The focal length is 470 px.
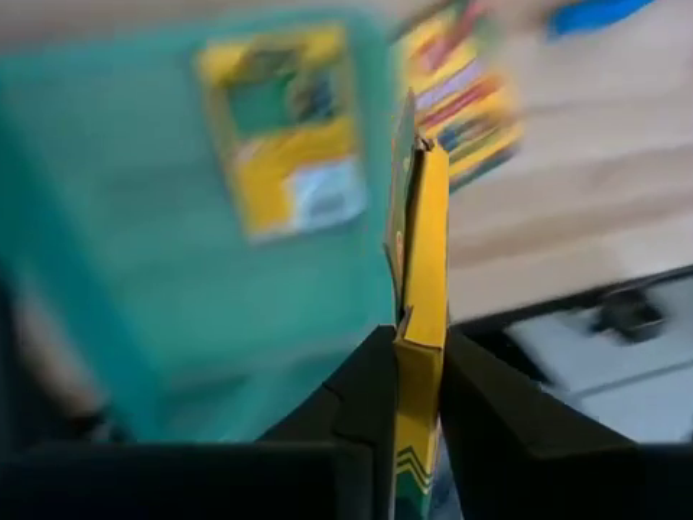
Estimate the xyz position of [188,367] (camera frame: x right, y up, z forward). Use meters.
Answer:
(-0.117, -0.080, 0.353)

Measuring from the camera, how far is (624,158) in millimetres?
339

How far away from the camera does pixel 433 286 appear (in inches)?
3.73

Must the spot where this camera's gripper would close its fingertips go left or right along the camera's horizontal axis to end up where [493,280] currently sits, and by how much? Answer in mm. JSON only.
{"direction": "right", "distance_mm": 107}

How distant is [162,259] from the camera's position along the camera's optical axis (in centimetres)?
29.9

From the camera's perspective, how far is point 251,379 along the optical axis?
359mm

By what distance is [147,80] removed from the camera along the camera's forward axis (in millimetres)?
237

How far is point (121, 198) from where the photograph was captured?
26.9cm

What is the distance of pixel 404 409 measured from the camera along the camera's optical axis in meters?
0.09

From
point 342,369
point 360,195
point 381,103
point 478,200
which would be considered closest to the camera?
point 342,369

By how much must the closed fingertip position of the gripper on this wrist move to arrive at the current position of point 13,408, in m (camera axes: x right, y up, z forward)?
(-0.159, -0.044, 0.098)

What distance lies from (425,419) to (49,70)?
23.7cm

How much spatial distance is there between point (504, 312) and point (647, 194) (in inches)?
5.99

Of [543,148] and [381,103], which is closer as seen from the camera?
[381,103]

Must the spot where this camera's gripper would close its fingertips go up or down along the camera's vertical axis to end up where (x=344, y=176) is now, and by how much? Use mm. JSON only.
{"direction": "up", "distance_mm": 70}

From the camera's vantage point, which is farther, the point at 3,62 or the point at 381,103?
the point at 381,103

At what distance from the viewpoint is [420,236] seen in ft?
0.33

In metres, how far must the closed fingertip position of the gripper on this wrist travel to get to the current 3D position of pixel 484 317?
0.32

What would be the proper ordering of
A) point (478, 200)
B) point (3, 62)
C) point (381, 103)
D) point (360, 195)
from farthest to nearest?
point (478, 200)
point (360, 195)
point (381, 103)
point (3, 62)

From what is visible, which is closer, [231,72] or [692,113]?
[231,72]

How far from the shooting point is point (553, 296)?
418 mm

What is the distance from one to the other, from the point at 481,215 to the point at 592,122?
9.8 cm

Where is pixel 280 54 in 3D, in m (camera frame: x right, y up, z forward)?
(-0.033, 0.104, 0.239)

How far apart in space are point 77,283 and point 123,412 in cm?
8.4

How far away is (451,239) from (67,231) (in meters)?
0.25

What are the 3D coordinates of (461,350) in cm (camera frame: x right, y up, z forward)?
(2.3, -1.8, 9.1)
